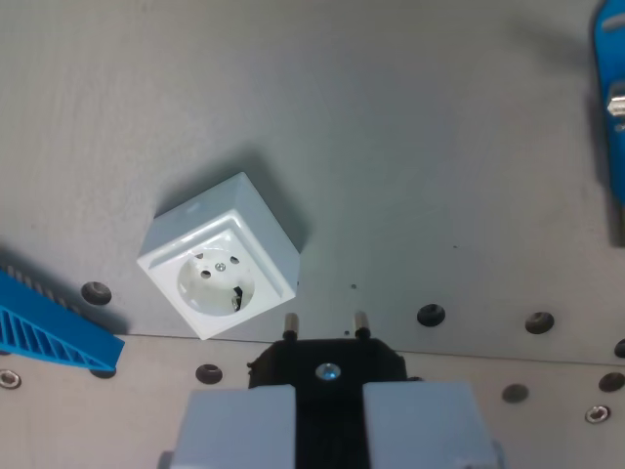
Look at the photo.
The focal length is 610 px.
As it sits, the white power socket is 4.9cm tall.
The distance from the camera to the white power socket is 31.7cm.
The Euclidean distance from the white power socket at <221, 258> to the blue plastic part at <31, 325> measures 11.8cm.
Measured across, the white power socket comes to 7.1cm.
